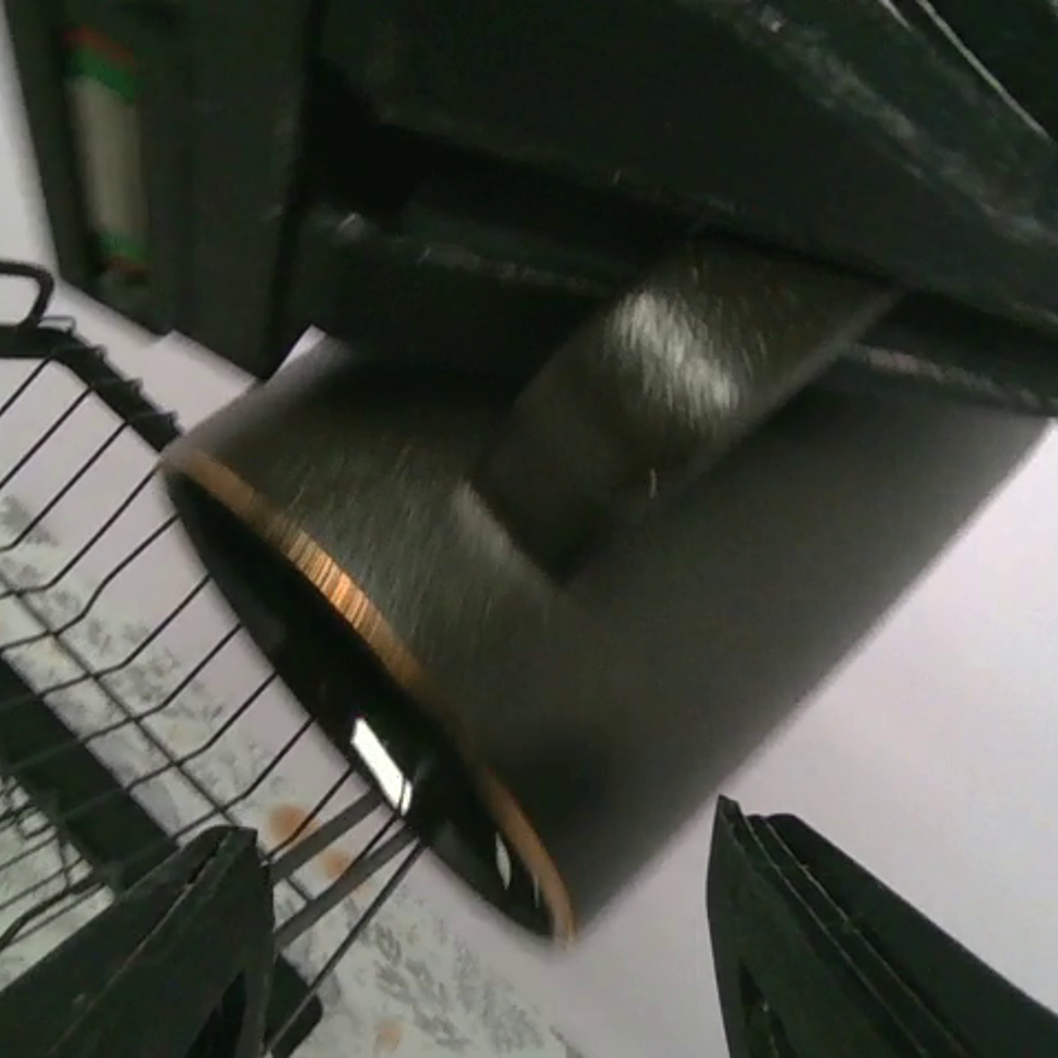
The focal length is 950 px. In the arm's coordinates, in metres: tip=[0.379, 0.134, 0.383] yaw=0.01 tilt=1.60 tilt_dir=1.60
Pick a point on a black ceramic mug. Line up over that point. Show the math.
Black ceramic mug: pixel (554, 567)
Spot straight below the gripper: (510, 874)
Gap right in the image ~ -0.011 m (as if seen from straight overhead; perspective puts the point's pixel right of the landing spot)
Gap up in the image ~ 0.012 m
Image right, in the arm's axes = (cos(yaw), sin(yaw)) = (cos(0.01), sin(0.01)) = (1.000, 0.010)
Image up, in the arm's axes = (-sin(yaw), cos(yaw)) = (-0.010, 1.000)
Move = gap right * image right + gap up * image up = -0.011 * (1.000, 0.010) + 0.012 * (-0.010, 1.000) = (-0.011, 0.012) m
New position = tip + move = (0.379, 0.134) + (-0.011, 0.012) = (0.368, 0.146) m
Distance to move = sqrt((-0.011)**2 + 0.012**2) = 0.016 m
Already lined up (within 0.02 m)? 0.016 < 0.02, so yes
